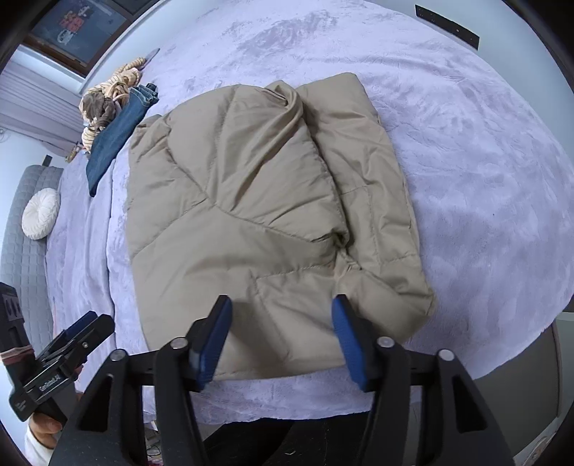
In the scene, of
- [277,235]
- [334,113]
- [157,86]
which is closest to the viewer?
[277,235]

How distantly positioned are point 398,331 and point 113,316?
55.7cm

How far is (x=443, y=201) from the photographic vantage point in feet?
0.524

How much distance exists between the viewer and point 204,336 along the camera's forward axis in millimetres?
79

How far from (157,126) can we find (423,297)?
29.1 cm

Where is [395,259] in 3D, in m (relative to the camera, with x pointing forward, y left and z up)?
(0.116, -0.067, -0.009)

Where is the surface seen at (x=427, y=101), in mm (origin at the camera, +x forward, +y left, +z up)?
(179, -178, 173)

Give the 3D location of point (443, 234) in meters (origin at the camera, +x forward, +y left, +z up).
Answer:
(0.155, -0.144, 0.008)

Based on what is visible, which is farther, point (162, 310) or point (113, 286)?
point (113, 286)

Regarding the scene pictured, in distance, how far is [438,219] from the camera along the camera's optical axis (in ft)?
0.523

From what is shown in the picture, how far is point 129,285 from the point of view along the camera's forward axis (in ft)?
1.223

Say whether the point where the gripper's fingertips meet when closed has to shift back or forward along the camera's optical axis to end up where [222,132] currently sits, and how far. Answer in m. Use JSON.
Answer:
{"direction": "forward", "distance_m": 0.024}

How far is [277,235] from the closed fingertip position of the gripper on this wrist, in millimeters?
42

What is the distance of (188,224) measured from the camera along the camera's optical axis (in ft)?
0.500

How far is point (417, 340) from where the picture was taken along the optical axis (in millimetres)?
146

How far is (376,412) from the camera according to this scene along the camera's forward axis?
0.044 meters

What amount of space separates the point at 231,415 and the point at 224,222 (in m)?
0.239

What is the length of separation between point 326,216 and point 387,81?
24.3 centimetres

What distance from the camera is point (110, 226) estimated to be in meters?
0.468

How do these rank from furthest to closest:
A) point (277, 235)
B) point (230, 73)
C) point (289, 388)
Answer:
point (230, 73)
point (289, 388)
point (277, 235)

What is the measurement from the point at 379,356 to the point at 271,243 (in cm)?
8.9

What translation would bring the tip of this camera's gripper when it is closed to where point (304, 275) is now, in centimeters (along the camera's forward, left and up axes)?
(0.4, -1.4, 1.7)

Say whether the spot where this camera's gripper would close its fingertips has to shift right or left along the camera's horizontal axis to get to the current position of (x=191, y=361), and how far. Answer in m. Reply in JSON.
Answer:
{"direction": "left", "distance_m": 0.033}

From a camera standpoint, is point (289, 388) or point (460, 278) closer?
point (460, 278)

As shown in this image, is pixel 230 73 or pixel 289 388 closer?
pixel 289 388

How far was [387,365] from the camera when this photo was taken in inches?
2.39

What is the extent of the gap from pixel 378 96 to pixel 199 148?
224 mm
